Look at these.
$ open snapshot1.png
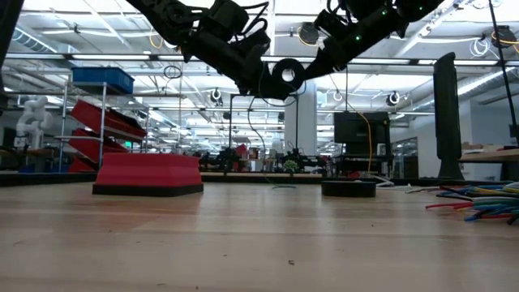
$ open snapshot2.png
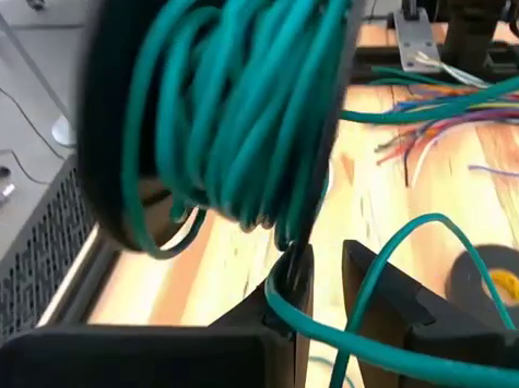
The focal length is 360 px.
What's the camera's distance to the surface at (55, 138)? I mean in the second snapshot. Roughly 178.6 centimeters.
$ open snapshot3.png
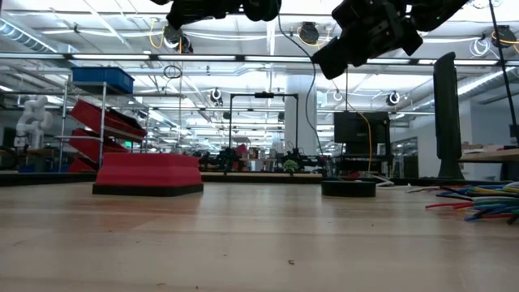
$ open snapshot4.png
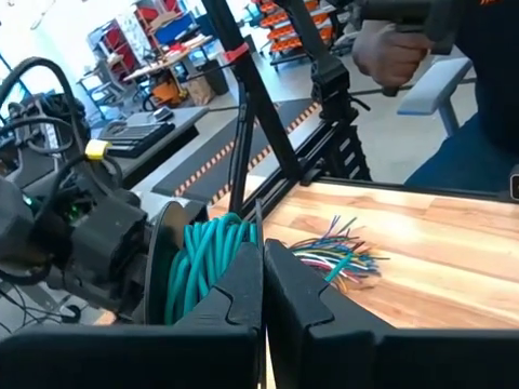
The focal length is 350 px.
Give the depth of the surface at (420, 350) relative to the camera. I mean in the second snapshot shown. Roughly 5.3 centimeters.
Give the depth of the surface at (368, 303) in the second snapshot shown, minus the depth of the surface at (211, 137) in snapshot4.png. -320.8 centimeters.
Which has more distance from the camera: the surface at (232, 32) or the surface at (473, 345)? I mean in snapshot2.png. The surface at (232, 32).
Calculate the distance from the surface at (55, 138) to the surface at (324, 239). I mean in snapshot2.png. Roughly 180.9 centimeters.
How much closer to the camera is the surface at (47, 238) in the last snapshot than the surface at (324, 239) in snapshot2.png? 6.3 centimeters.
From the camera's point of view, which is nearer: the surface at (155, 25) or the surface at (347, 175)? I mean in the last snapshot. The surface at (347, 175).
